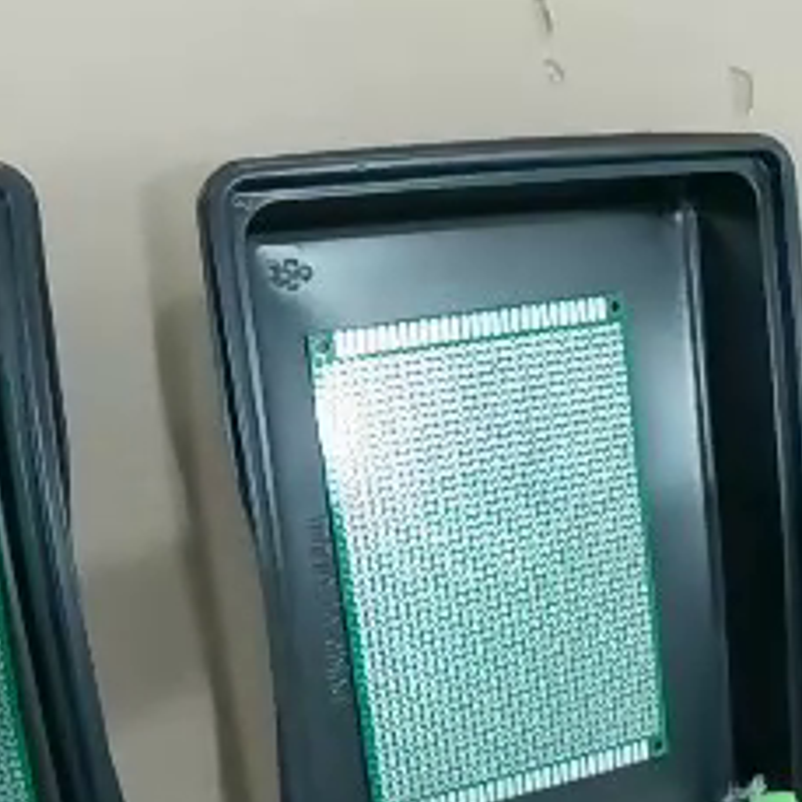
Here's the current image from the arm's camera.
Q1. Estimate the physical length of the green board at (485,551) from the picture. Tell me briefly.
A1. Lengthwise, the green board at (485,551) comes in at around 120 millimeters.

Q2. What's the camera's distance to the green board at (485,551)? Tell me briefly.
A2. The distance from the camera to the green board at (485,551) is 301 millimeters.

